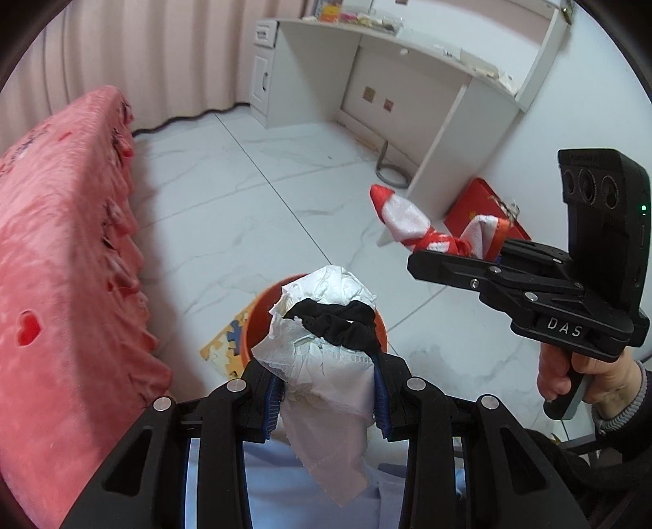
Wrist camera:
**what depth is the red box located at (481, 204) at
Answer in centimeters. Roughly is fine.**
90

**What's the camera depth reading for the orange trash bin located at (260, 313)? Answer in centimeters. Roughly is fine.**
37

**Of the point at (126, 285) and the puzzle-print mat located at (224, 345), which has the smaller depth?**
point at (126, 285)

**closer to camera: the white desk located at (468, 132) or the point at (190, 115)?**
white desk located at (468, 132)

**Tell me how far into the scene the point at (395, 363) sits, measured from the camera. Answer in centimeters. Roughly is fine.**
9

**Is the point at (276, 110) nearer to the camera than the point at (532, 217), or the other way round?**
point at (532, 217)

